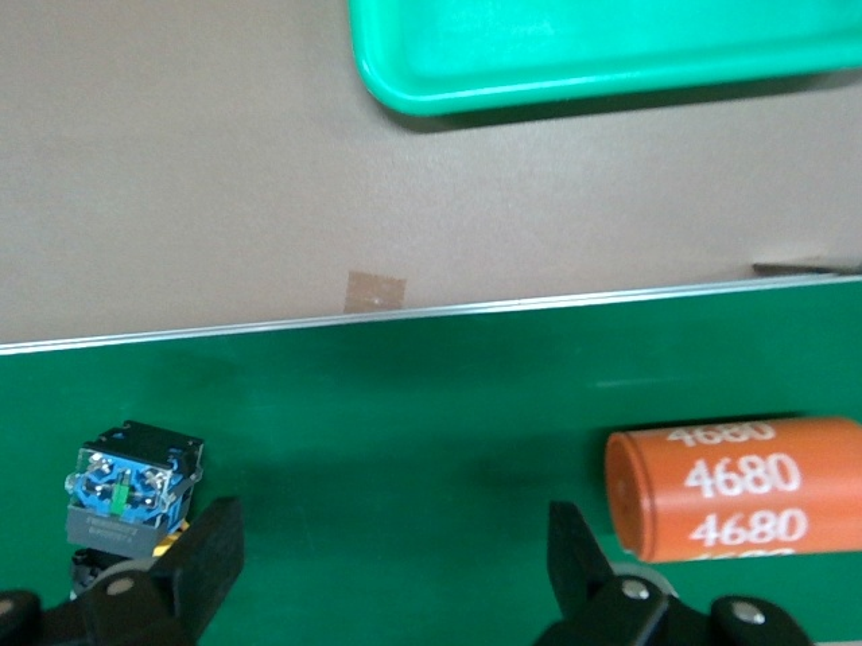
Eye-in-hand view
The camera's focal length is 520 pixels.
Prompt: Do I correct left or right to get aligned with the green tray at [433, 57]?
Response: Right

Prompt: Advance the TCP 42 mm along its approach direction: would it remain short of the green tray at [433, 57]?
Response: Yes

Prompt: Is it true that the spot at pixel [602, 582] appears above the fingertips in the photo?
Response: No

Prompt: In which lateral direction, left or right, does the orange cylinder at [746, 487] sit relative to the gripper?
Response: Right

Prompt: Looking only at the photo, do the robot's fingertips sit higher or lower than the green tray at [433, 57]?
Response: Lower

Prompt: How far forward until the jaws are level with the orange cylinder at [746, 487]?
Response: 6 mm

